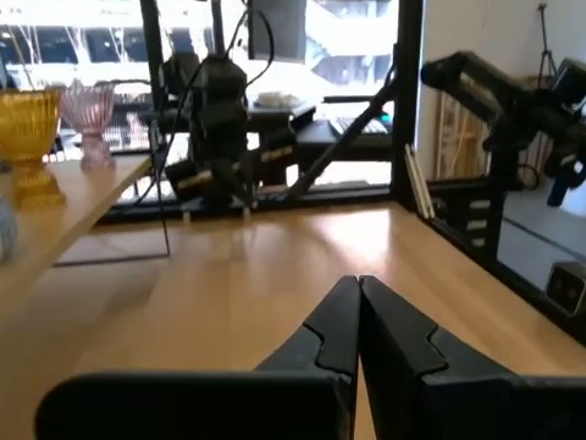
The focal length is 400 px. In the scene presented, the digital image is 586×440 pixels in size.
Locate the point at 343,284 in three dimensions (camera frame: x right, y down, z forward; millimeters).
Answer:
(13, 16, 98)

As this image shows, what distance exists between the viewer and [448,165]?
362.1 cm

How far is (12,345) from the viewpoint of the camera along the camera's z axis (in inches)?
15.90

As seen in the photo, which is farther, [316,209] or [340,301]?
[316,209]

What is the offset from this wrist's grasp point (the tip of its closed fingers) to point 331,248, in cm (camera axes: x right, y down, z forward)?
(4.1, 2.3, 48.1)

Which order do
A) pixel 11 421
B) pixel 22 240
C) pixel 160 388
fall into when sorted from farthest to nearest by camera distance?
1. pixel 11 421
2. pixel 22 240
3. pixel 160 388

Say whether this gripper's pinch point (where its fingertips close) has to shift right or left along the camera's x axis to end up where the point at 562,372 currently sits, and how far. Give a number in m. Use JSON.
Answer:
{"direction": "right", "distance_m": 0.217}

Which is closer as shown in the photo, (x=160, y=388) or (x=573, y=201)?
(x=160, y=388)

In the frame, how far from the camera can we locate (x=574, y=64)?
0.648 meters

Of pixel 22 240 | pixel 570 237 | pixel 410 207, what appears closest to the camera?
pixel 22 240

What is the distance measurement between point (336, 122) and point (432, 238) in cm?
76.3

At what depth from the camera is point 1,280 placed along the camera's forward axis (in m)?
0.213

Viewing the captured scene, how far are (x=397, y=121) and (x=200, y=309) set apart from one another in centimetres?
50.4

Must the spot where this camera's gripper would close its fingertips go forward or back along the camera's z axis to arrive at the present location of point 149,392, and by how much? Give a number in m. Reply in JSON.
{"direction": "back", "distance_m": 0.072}

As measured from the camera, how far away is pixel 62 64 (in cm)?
306.1

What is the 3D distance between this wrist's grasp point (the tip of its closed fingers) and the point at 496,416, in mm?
73

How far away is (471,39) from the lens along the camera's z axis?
3.147 meters

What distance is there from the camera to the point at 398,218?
2.316 ft

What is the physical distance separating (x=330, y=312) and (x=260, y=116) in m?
1.052

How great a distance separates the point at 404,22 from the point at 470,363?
28.81 inches

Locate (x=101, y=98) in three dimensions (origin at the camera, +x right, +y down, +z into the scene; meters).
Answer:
(-0.219, -0.140, 0.468)

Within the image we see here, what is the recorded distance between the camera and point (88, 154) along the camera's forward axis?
484mm

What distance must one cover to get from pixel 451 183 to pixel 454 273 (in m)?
0.378

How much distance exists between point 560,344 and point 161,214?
0.622 metres

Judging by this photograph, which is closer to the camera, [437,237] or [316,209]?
[437,237]

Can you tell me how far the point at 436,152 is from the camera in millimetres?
3603

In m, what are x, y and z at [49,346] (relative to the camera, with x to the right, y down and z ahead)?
(-0.238, 0.124, 0.399)
